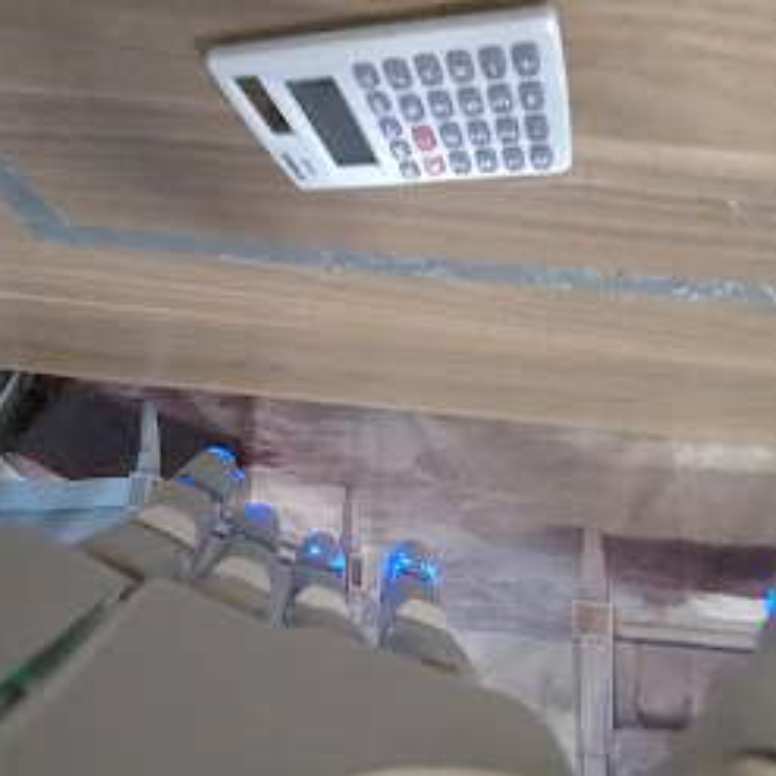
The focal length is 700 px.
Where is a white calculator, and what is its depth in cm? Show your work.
Pixel: (419, 98)
Endpoints: (250, 124), (565, 87)
Size in pixels = sqrt((565 - 250)^2 + (124 - 87)^2) = 317 px
True size: about 8.4 cm
Distance = focal length * true size / size in pixels = 700 * 8.4 / 317 = 18.5 cm
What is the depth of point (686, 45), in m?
0.158
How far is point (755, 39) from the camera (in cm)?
15.4
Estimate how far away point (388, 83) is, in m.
0.170
